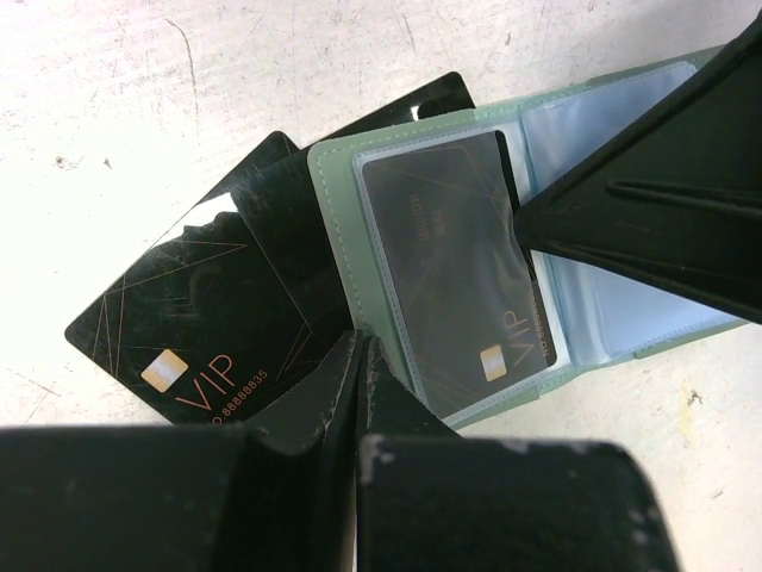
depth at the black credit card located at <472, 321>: 158 mm
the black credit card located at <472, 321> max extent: 87 mm
